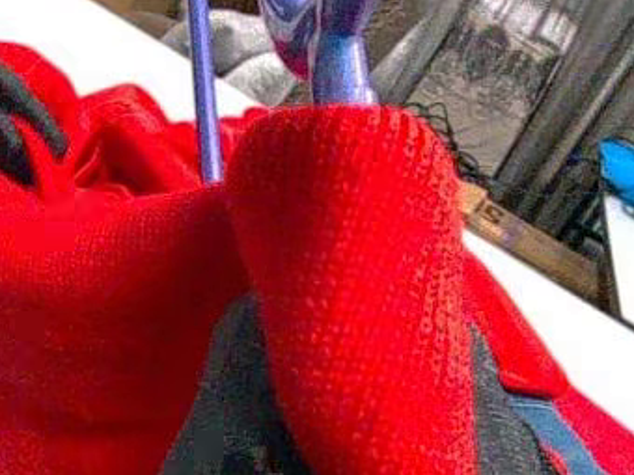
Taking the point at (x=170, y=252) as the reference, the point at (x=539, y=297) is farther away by 65cm.
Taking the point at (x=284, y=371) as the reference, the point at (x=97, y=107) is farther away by 28cm.
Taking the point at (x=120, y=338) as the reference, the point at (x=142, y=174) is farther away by 20cm.
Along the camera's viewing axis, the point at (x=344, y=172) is 6cm out.
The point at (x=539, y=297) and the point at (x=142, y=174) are 53cm apart.
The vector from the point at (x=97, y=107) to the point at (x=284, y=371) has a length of 31cm.
